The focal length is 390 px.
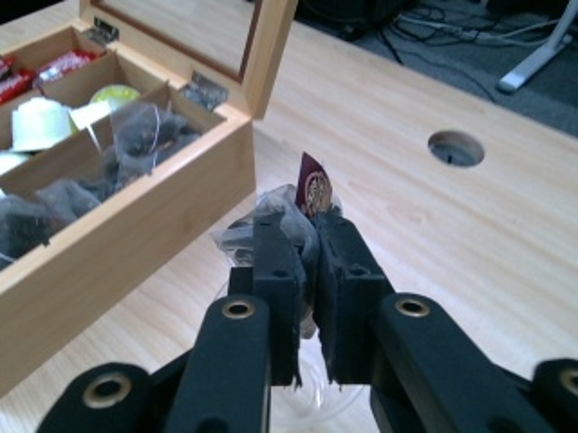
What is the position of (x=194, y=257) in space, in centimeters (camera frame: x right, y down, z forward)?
(-7.0, 3.0, 28.7)

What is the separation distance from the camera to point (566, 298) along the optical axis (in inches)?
10.91

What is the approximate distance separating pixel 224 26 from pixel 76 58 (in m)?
0.156

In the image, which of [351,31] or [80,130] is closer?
[80,130]

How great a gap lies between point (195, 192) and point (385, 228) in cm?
14.7

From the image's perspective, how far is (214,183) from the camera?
276 millimetres

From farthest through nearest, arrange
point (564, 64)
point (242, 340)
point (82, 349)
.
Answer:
point (564, 64), point (82, 349), point (242, 340)

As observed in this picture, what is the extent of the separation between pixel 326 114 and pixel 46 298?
0.290 metres

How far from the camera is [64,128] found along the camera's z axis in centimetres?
27.5

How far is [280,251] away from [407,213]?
0.249 meters

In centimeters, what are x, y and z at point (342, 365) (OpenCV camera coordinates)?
(1.1, 3.1, 8.1)

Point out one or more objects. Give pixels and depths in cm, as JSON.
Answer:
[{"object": "paper tag", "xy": [315, 190], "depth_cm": 12.8}]

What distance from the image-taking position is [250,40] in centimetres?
25.6

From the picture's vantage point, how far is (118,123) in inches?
10.55

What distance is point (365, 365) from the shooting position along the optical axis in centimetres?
8.1

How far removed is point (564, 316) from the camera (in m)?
0.269

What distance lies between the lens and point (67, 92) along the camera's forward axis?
0.994ft

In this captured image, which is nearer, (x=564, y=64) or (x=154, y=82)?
(x=154, y=82)
